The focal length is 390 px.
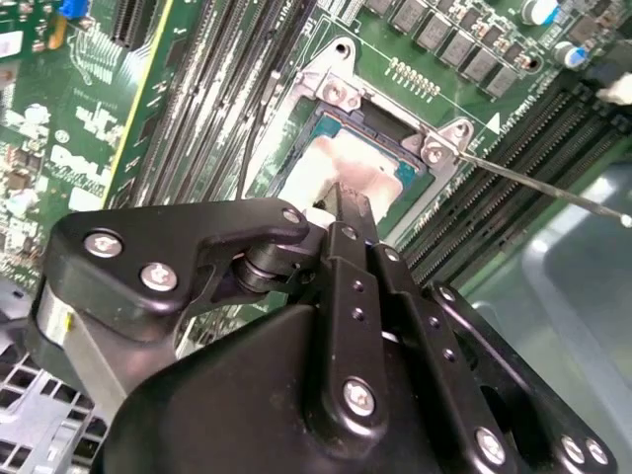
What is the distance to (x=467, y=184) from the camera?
0.169m

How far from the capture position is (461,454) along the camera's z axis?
0.064 metres

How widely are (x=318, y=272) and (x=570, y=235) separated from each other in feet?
0.428

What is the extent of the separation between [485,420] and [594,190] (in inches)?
5.55

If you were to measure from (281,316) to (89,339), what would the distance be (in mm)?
36

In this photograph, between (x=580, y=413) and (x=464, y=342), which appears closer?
(x=464, y=342)

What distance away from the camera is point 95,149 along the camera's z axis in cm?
16.7

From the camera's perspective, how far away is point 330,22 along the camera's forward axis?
0.136 meters

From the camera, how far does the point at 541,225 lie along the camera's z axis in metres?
0.179

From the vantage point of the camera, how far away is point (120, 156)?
5.23 inches

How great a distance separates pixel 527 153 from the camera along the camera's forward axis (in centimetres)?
15.9

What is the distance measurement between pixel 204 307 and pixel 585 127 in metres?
0.154

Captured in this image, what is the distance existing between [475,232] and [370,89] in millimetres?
83

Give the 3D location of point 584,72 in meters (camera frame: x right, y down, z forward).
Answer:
(0.093, -0.056, 0.133)

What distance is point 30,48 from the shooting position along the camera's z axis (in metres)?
0.123

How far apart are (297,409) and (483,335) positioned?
6.7 centimetres

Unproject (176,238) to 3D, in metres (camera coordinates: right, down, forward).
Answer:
(-0.030, 0.001, 0.084)

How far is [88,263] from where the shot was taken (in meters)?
0.067

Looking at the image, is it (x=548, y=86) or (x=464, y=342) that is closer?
(x=464, y=342)

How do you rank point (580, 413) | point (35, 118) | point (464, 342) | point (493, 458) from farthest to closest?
point (35, 118) → point (580, 413) → point (464, 342) → point (493, 458)

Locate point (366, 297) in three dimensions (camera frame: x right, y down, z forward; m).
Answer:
(0.012, 0.015, 0.093)

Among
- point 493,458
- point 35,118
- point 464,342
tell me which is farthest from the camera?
point 35,118

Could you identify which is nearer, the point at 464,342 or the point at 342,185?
the point at 464,342
